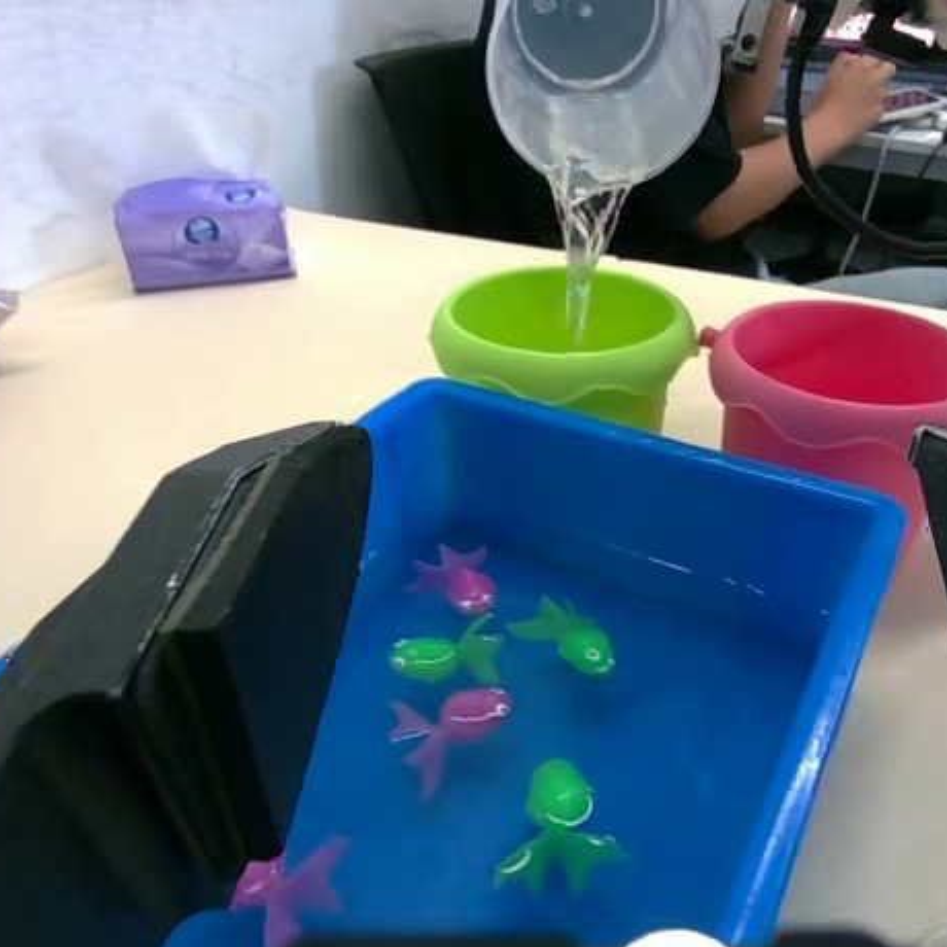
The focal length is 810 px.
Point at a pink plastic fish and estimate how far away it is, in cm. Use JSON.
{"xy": [460, 577], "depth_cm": 31.9}
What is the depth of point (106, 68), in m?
0.65
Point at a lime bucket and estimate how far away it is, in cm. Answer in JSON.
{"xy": [501, 355], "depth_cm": 32.9}
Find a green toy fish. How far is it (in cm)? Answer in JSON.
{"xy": [427, 659], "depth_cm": 27.4}
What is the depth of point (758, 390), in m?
0.33
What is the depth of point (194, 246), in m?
0.62
